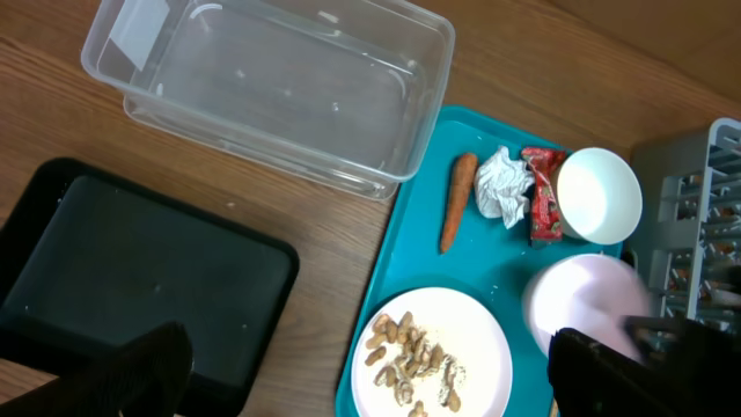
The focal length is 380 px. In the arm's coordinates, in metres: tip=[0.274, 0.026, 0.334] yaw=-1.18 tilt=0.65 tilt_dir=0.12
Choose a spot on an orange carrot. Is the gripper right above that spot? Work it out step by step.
Orange carrot: at (467, 163)
Where the gripper would land: (309, 286)
Error right in the picture: about 0.181 m
Error up in the picture: about 0.145 m
Picture right, in the arm's axes = (cos(yaw), sin(yaw)) = (cos(-1.18), sin(-1.18)) = (0.381, -0.925)
Picture up, in the arm's axes = (-sin(yaw), cos(yaw)) = (0.925, 0.381)
Move = error right * picture right + error up * picture up = 0.181 * (0.381, -0.925) + 0.145 * (0.925, 0.381) = (0.203, -0.112) m
New position = tip + move = (0.274, 0.026) + (0.203, -0.112) = (0.477, -0.086) m
Distance to move = sqrt(0.203^2 + (-0.112)^2) = 0.232 m
Lined up (within 0.02 m)? 0.232 >= 0.02, so no
